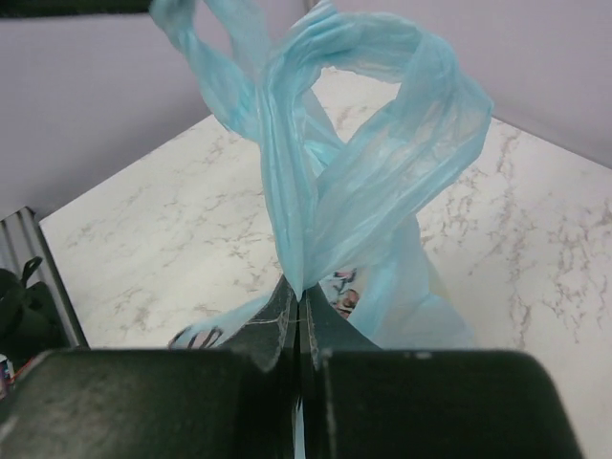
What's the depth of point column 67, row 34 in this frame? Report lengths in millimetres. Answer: 601 mm or so.
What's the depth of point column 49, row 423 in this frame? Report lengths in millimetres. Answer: 30 mm or so.
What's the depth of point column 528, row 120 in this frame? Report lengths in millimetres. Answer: 597 mm or so.
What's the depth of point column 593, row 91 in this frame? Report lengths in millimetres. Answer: 499 mm or so.
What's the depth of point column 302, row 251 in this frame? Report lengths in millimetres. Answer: 106 mm or so.
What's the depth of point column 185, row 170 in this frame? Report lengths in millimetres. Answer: 686 mm or so.
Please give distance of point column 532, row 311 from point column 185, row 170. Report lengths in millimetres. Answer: 582 mm
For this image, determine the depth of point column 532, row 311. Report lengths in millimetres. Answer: The camera is 426 mm from point column 532, row 311.
